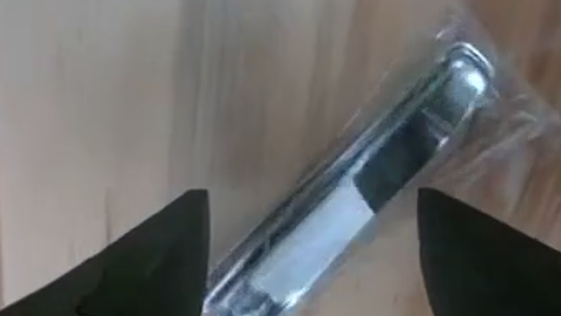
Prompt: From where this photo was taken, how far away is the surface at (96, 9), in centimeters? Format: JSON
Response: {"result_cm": 10.8}

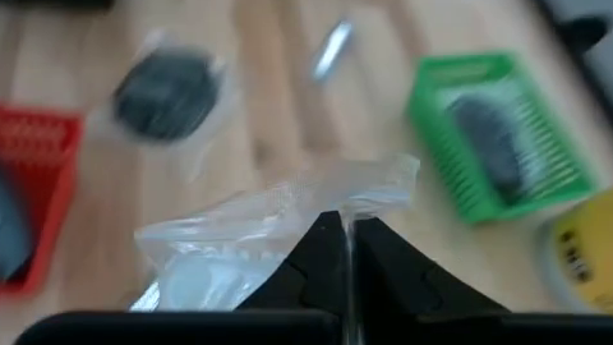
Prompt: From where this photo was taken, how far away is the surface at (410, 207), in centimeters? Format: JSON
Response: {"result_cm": 35.2}

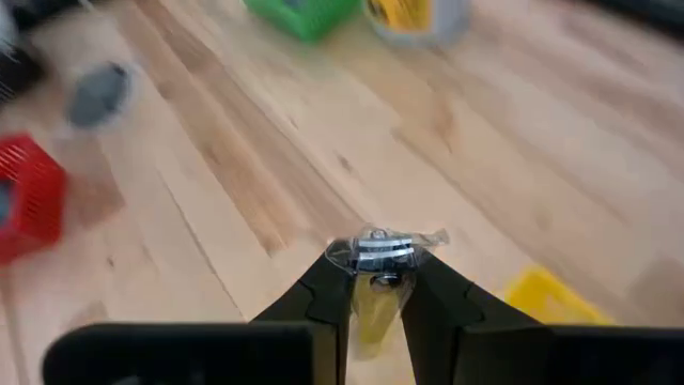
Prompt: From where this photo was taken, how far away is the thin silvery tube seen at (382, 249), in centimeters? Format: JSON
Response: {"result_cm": 9.5}

